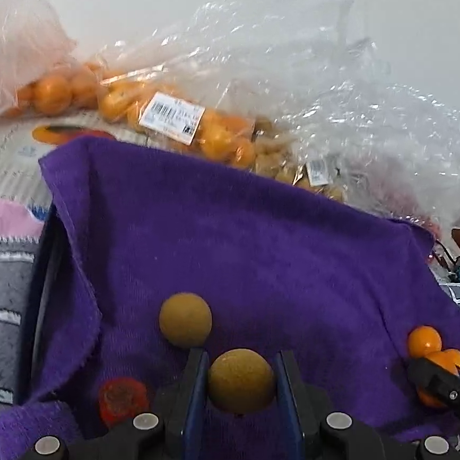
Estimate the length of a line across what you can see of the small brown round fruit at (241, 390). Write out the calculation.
True span: about 2.4 cm
Endpoints: (241, 348), (241, 415)
Span in pixels = 415 - 348 = 67 px
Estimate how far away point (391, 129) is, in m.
0.29
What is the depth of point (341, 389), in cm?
19.1
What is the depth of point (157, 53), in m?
0.25
